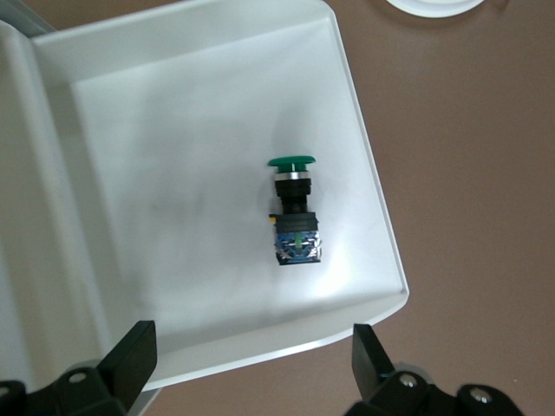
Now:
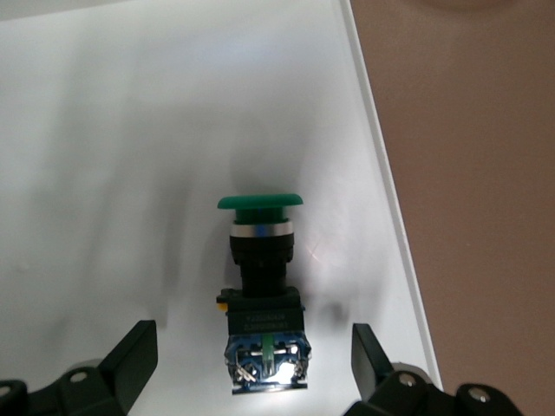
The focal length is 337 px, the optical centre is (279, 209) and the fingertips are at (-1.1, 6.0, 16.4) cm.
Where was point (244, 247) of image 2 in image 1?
[283, 185]
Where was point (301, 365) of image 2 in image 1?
[317, 250]
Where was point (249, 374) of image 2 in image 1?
[288, 255]
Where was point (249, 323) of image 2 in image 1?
[287, 227]
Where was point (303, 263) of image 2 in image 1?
[318, 198]
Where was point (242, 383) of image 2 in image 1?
[284, 260]
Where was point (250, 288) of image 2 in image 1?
[286, 209]
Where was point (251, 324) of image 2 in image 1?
[288, 227]
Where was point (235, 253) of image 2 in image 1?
[278, 190]
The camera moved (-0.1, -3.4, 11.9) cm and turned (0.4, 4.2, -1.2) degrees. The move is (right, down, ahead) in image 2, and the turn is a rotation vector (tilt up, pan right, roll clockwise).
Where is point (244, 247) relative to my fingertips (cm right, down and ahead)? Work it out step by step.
Same point in image 1: (283, 185)
Lens distortion: small
With the camera's turn undone = (283, 185) rotated by (-0.4, -4.2, 1.2) degrees = (259, 187)
Shift in y = 187 - 247 = -60 px
Pixels from centre = 187 - 209 = -22 px
Depth = (focal length * move down - pixels from centre * move ahead) / shift = (337 * (-3.4) - (-22) * 11.9) / (-60) = (-1145.8 - (-261.8)) / (-60) = -884 / (-60) = 14.7 cm
Right of the camera = (x - centre x) * depth / focal length = (244 - 279) * 14.7 / 337 = -1.5 cm
Down from the camera = (y - centre y) * depth / focal length = (247 - 209) * 14.7 / 337 = 1.7 cm
From the fingertips = (right, down, depth) - fingertips = (-1.5, 1.7, 14.7) - (-1.1, 6.0, 16.4) = (-0.4, -4.3, -1.7) cm
Is that point where the fingertips would close? no
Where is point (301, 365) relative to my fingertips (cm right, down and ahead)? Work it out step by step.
Same point in image 1: (317, 250)
Lens distortion: small
With the camera's turn undone = (317, 250) rotated by (-0.4, -4.2, 1.2) degrees = (291, 253)
Shift in y = 253 - 365 = -112 px
Pixels from centre = 253 - 209 = 44 px
Depth = (focal length * move down - pixels from centre * move ahead) / shift = (337 * (-3.4) - 44 * 11.9) / (-112) = (-1145.8 - 523.6) / (-112) = -1669.4 / (-112) = 14.9 cm
Right of the camera = (x - centre x) * depth / focal length = (301 - 279) * 14.9 / 337 = 1.0 cm
Down from the camera = (y - centre y) * depth / focal length = (365 - 209) * 14.9 / 337 = 6.9 cm
From the fingertips = (right, down, depth) - fingertips = (1.0, 6.9, 14.9) - (-1.1, 6.0, 16.4) = (2.1, 0.9, -1.5) cm
Is that point where the fingertips would close? maybe
